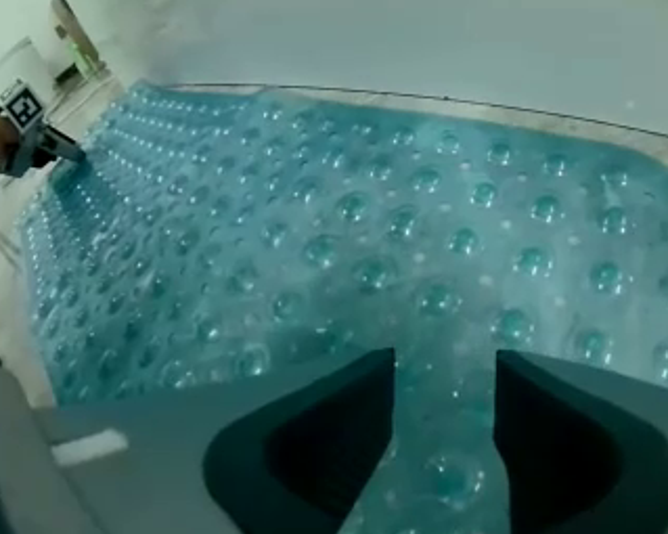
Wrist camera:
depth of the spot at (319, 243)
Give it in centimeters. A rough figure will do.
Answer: 23 centimeters.
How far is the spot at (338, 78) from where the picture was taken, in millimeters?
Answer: 312 millimeters.
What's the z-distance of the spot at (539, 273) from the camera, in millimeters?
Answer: 158 millimeters.
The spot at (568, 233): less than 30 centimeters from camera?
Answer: Yes.
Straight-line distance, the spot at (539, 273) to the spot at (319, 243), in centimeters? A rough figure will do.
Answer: 15 centimeters.
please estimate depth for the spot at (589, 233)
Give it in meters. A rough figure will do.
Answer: 0.15 meters.
